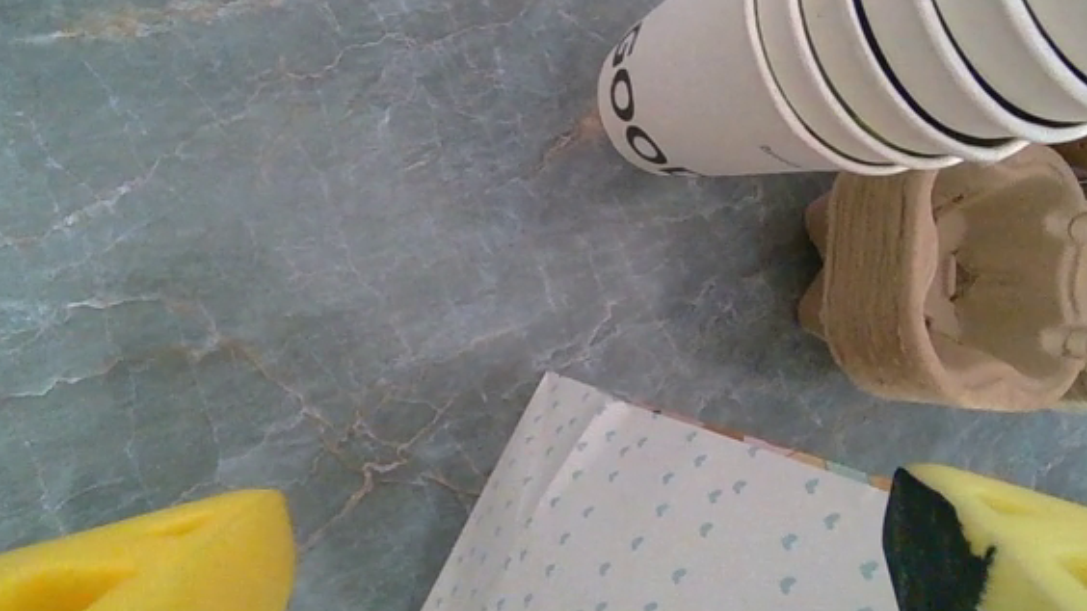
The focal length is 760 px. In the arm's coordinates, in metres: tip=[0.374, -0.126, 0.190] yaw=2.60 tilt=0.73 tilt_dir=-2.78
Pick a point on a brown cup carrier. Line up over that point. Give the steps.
Brown cup carrier: at (978, 286)
Where the gripper would land: (331, 381)
Gap right in the image ≈ 0.258 m
Gap up in the image ≈ 0.029 m
Image right, in the arm's axes = (cos(yaw), sin(yaw)) = (cos(2.60), sin(2.60)) = (-0.857, 0.516)
Image up, in the arm's axes = (-sin(yaw), cos(yaw)) = (-0.516, -0.857)
Move = gap right × image right + gap up × image up = 0.258 × (-0.857, 0.516) + 0.029 × (-0.516, -0.857) = (-0.236, 0.108) m
New position = tip + move = (0.374, -0.126) + (-0.236, 0.108) = (0.138, -0.018) m
Length of the move = √((-0.236)² + 0.108²) = 0.260 m
Lined up to begin with (within 0.02 m)? 0.260 ≥ 0.02, so no
